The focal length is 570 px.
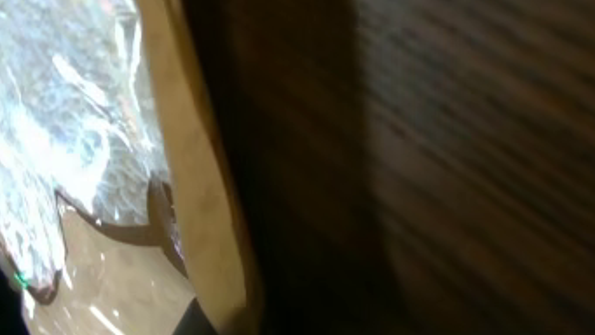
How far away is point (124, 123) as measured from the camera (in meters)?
0.085

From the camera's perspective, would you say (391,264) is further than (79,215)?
No

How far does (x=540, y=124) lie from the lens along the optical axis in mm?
48

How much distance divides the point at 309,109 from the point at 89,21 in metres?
0.036

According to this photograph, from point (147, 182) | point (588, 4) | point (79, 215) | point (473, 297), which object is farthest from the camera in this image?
point (79, 215)

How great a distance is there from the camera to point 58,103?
0.319 feet

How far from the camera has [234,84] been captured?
7.3 cm

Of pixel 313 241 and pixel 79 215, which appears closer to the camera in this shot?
pixel 313 241

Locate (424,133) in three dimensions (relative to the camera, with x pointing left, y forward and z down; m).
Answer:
(-0.012, 0.057, -0.003)

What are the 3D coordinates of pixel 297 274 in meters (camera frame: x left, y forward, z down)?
(0.000, 0.088, 0.016)

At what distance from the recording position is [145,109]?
0.079 metres

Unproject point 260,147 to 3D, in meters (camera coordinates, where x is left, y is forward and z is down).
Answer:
(0.005, 0.077, -0.003)

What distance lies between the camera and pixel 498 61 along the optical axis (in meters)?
0.048

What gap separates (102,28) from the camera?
0.252 feet

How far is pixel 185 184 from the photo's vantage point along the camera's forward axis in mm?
75

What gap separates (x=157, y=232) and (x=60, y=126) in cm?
2.8

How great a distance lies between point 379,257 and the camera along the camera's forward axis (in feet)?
0.237

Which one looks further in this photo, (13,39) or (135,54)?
(13,39)

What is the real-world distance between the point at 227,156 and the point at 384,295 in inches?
1.12

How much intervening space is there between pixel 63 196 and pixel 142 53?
0.056 meters

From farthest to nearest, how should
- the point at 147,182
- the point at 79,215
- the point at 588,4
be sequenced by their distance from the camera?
the point at 79,215, the point at 147,182, the point at 588,4

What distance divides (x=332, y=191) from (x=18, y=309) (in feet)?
1.289

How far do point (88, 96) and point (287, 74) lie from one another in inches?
1.57
